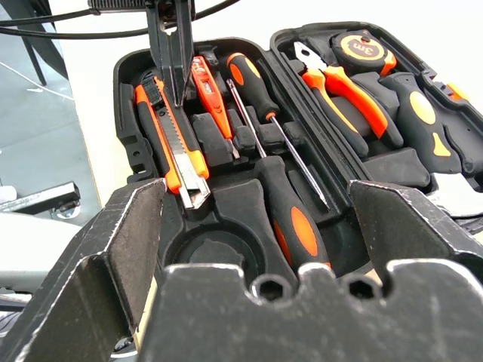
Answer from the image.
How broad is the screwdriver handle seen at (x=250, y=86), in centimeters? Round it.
2 centimeters.

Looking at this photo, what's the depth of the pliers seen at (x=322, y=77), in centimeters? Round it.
27 centimeters.

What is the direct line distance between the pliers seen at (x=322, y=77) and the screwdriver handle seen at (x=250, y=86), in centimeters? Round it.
7 centimeters.

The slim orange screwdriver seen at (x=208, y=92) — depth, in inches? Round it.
10 inches.

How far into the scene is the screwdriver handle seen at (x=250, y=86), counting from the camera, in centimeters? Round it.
27 centimeters.

